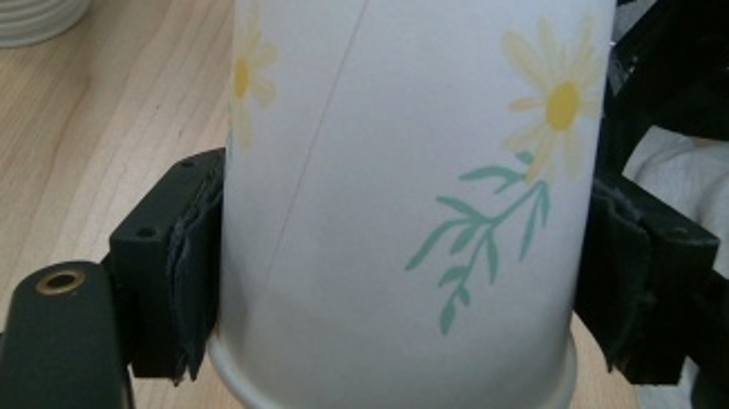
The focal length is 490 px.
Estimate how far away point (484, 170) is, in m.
0.060
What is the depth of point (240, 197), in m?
0.073
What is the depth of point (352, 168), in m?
0.061
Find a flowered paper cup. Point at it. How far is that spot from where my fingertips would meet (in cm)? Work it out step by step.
Where the fingertips would meet: at (379, 204), depth ≈ 11.2 cm
Flowered paper cup: at (399, 164), depth ≈ 6.0 cm
Ahead = object depth − fingertip depth = 6.0 − 11.2 = -5.2 cm
Right of the fingertips ≈ -0.3 cm
Down from the fingertips ≈ -0.8 cm
Distance = √(ahead² + right² + down²) = √((-5.2)² + (-0.3)² + (-0.8)²) = 5.3 cm
